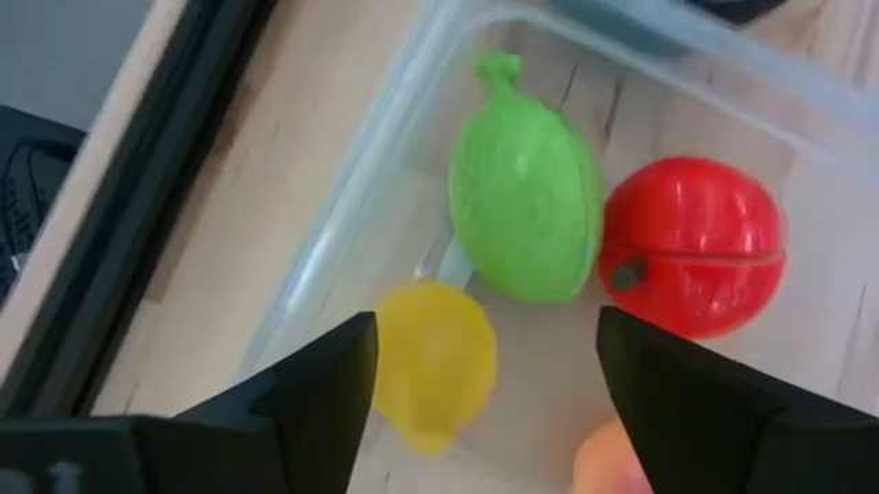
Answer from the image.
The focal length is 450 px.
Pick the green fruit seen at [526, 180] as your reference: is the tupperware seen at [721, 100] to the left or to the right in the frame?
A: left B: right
B
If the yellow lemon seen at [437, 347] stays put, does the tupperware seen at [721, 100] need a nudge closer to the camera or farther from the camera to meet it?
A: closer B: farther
A
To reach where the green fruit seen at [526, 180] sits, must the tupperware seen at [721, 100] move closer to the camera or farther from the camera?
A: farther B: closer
B
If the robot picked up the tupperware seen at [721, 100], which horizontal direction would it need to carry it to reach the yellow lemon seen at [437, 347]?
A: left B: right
A
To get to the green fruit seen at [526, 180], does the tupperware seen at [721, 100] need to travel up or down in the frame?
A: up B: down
B
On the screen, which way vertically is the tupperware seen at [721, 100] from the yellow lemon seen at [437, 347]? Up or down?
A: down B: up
B
